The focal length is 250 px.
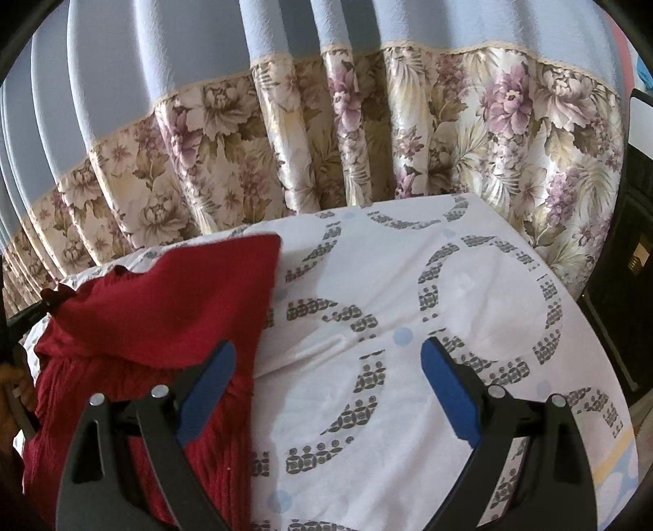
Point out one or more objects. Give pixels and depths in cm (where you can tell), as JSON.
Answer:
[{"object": "curtain", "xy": [367, 135]}, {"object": "sheet", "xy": [469, 294], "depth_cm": 19.9}, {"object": "red garment", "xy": [163, 302]}]

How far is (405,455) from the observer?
119 millimetres

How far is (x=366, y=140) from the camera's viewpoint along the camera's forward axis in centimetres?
41.9

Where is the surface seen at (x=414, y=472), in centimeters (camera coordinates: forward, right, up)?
(10.8, 5.3, -12.5)

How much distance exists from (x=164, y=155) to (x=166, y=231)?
0.191 meters

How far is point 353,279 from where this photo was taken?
242 millimetres

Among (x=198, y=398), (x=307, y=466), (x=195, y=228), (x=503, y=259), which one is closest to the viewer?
(x=198, y=398)

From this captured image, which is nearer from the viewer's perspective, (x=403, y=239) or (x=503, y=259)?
(x=503, y=259)

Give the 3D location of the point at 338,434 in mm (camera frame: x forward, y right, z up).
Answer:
(139, 8, -109)

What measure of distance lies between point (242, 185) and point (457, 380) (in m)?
0.534

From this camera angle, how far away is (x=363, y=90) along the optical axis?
1.302ft

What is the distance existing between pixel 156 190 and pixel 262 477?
600mm

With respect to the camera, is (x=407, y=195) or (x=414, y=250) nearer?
(x=414, y=250)

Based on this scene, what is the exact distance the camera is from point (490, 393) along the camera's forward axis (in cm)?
6.6

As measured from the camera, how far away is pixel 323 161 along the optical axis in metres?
0.493

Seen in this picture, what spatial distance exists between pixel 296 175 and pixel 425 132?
23.9 centimetres

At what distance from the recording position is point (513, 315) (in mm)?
173

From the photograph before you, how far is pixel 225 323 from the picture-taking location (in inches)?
7.36
